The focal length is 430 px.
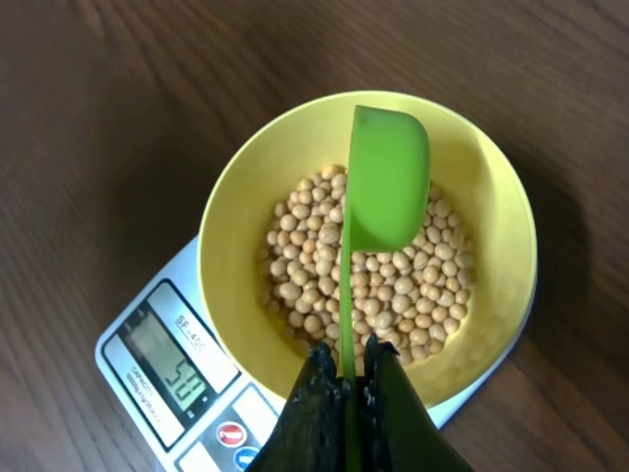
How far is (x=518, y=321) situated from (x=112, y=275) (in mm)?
230

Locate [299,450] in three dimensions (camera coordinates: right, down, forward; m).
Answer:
(-0.002, 0.030, 0.061)

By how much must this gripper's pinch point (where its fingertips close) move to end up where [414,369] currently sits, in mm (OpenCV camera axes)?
(34, 18, 71)

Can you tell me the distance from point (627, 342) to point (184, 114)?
0.937 feet

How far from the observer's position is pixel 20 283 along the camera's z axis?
0.908 ft

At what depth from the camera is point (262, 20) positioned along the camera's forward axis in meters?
0.299

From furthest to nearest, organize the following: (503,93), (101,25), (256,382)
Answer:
(101,25) → (503,93) → (256,382)

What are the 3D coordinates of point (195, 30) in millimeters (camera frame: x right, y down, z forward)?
(-85, -148, 309)

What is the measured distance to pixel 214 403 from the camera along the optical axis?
0.678 feet

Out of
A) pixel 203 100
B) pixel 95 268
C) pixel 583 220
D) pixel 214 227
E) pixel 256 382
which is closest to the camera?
pixel 256 382

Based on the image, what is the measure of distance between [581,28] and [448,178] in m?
0.158

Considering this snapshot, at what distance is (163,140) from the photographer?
286 millimetres

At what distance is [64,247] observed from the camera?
278 mm

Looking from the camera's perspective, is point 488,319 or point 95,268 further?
point 95,268

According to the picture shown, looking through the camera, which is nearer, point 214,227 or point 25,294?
point 214,227

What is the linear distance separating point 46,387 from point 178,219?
0.121 m

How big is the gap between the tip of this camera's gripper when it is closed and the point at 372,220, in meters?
0.049

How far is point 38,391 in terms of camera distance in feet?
0.826

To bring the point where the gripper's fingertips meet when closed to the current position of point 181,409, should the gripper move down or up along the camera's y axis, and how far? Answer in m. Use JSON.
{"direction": "down", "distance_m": 0.051}

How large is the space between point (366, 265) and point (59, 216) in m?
0.219

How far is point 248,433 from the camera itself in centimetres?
19.9

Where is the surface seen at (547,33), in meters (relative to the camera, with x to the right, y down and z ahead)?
(0.141, -0.122, 0.247)

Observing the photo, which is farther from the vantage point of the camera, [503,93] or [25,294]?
[25,294]

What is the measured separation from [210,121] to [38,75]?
0.156 m

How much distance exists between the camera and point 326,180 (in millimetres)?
192

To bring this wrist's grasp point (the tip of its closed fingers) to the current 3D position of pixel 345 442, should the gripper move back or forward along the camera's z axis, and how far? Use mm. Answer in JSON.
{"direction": "back", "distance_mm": 31}

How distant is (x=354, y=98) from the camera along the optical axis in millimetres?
165
